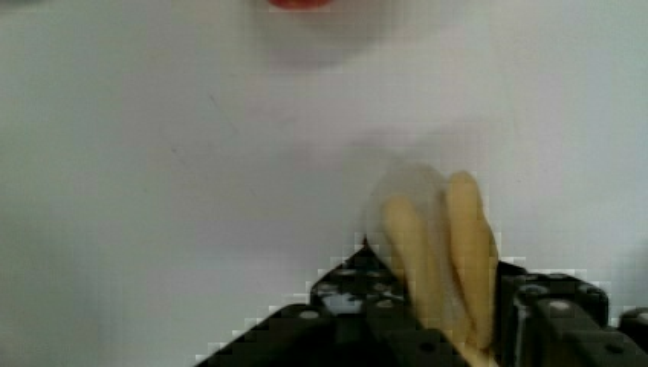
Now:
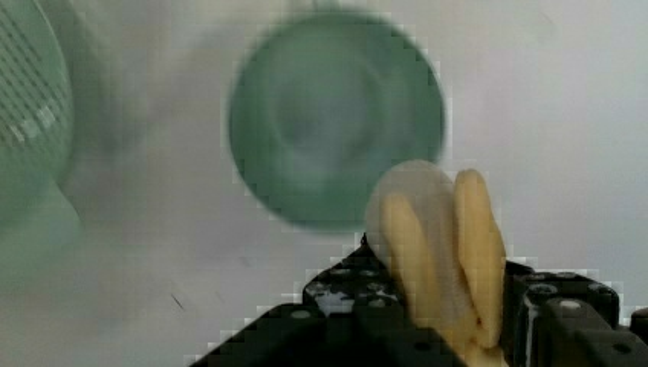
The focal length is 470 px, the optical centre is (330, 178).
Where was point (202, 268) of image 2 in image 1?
out of view
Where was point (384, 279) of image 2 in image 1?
on the gripper
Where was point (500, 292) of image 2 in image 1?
on the gripper
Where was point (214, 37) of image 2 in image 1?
out of view
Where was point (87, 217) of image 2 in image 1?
out of view
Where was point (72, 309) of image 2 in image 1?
out of view
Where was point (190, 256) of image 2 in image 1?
out of view
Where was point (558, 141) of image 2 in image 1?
out of view
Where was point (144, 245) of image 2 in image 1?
out of view
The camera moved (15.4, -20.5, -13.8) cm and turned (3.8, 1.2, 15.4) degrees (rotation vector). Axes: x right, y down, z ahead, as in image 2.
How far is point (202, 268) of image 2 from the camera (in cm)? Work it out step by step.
Same point in image 1: out of view, so can't triangulate
Depth by eye ~ 33.0 cm
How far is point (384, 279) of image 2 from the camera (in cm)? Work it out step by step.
Same point in image 1: it moves with the camera, so can't triangulate
Depth by eye ~ 13.2 cm
